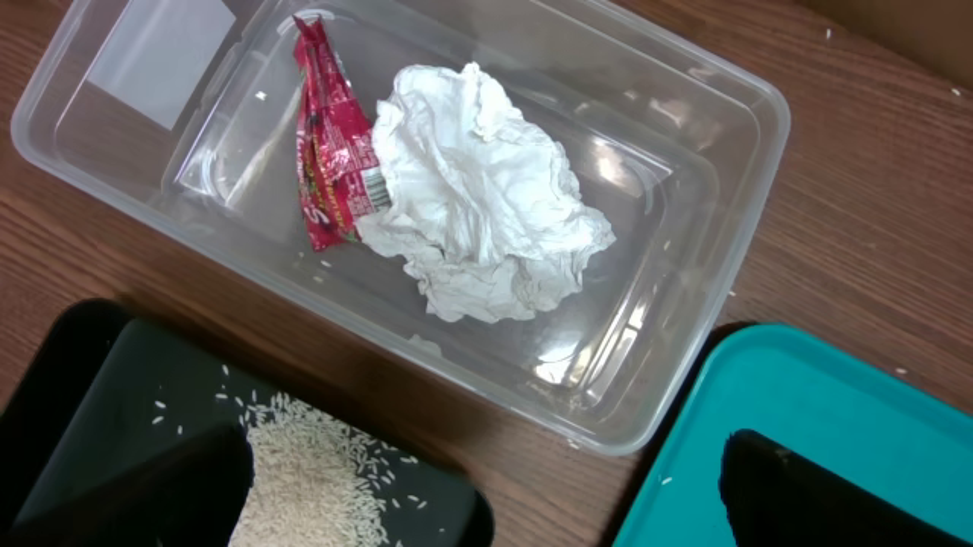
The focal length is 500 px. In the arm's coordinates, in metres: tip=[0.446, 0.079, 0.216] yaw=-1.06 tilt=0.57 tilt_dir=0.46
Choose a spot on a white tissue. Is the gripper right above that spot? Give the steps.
White tissue: at (491, 227)
Spot straight below the gripper: (473, 369)
Gap right in the picture ≈ 0.009 m
Gap up in the picture ≈ 0.084 m
Picture right, in the arm's axes = (cos(yaw), sin(yaw)) = (cos(-1.06), sin(-1.06)) = (0.489, -0.872)
Picture up, in the arm's axes = (-sin(yaw), cos(yaw)) = (0.872, 0.489)
Move = gap right × picture right + gap up × picture up = 0.009 × (0.489, -0.872) + 0.084 × (0.872, 0.489) = (0.078, 0.033) m
Target = tip + move = (0.446, 0.079) + (0.078, 0.033) = (0.524, 0.112) m
Distance to move = √(0.078² + 0.033²) = 0.085 m
Lined up (within 0.02 m)? 0.085 ≥ 0.02, so no
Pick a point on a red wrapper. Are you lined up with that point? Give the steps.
Red wrapper: at (339, 173)
Spot straight below the gripper: (473, 369)
Gap right in the picture ≈ -0.082 m
Gap up in the picture ≈ 0.117 m
Picture right, in the arm's axes = (cos(yaw), sin(yaw)) = (cos(-1.06), sin(-1.06)) = (0.489, -0.872)
Picture up, in the arm's axes = (-sin(yaw), cos(yaw)) = (0.872, 0.489)
Move = gap right × picture right + gap up × picture up = -0.082 × (0.489, -0.872) + 0.117 × (0.872, 0.489) = (0.062, 0.129) m
Target = tip + move = (0.446, 0.079) + (0.062, 0.129) = (0.508, 0.208) m
Distance to move = √(0.062² + 0.129²) = 0.143 m
Lined up (within 0.02 m)? 0.143 ≥ 0.02, so no
